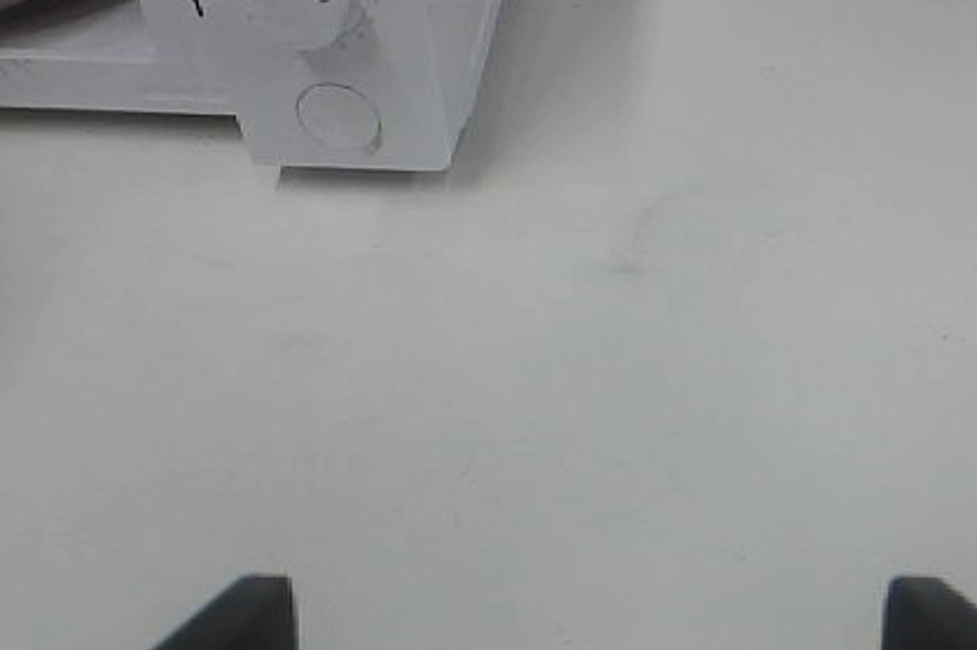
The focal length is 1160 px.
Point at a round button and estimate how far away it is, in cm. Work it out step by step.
Pixel: (335, 111)
Edges: (300, 118), (379, 118)
Size in the image = 379 - 300 = 79 px
Physical size ≈ 3.5 cm
Distance from the camera = focal length * physical size / size in the image = 1160 * 3.5 / 79 = 51.4 cm
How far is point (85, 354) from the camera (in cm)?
48.0
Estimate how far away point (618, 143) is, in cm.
56.1
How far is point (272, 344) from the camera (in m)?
0.480
